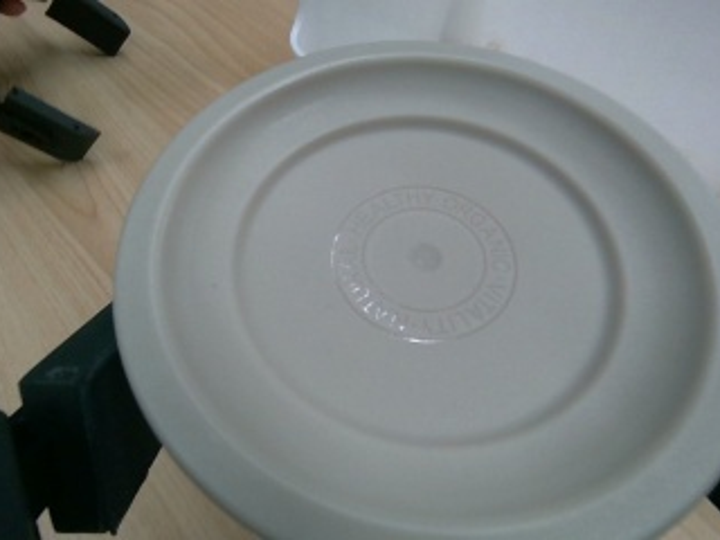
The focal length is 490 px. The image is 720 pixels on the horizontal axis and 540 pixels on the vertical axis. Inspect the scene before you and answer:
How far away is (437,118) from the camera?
8.8 cm

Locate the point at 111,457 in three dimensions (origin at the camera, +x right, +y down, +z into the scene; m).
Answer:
(-0.035, 0.026, 0.068)

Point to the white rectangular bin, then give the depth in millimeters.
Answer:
(601, 68), 256 millimeters

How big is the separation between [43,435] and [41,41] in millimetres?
342

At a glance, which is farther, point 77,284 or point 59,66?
point 59,66

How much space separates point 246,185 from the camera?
0.081m

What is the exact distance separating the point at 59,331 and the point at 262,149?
6.29 inches

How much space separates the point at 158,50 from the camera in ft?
1.020

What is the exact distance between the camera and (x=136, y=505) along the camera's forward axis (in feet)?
0.529

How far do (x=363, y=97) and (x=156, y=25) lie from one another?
1.007 ft

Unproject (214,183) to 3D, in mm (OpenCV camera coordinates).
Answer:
(-24, -14, 80)

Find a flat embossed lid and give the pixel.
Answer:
(433, 271)

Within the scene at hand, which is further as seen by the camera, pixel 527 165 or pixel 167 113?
pixel 167 113

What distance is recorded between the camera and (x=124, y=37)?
0.296m

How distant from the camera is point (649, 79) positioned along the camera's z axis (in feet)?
0.792

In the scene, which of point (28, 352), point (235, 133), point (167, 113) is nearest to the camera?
point (235, 133)

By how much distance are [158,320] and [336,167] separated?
39 mm

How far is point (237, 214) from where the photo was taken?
0.260 feet

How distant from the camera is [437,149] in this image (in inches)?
3.44
